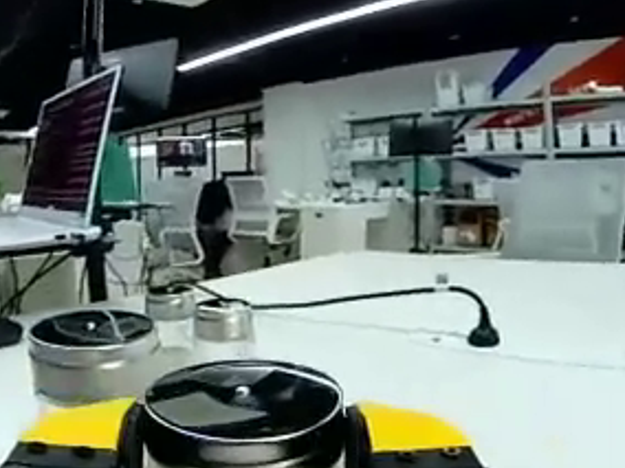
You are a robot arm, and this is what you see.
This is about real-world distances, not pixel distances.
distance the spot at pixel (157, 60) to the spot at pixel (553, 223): 172.9 centimetres
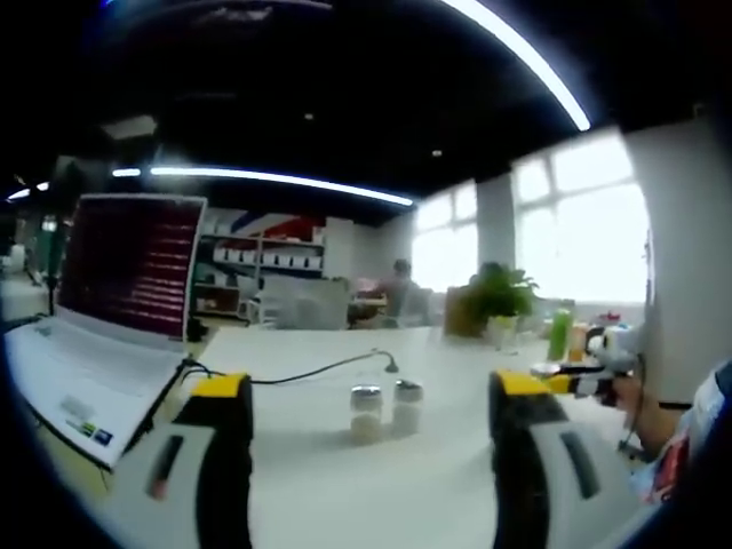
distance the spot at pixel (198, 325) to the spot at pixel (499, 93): 452.9 centimetres
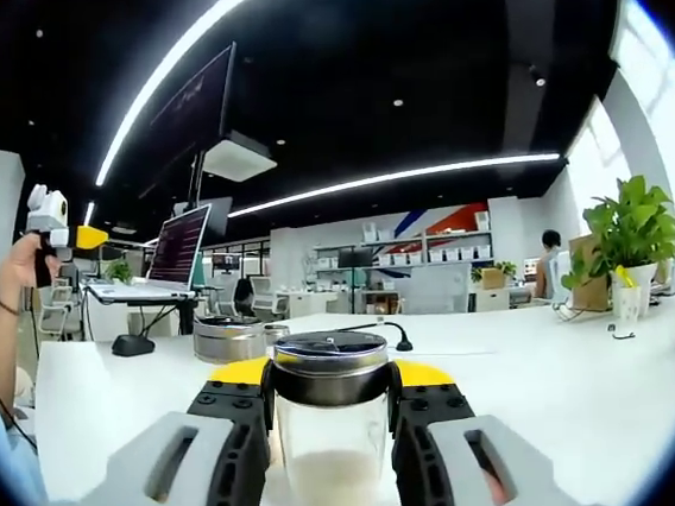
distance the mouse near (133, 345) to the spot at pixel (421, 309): 145.1 centimetres
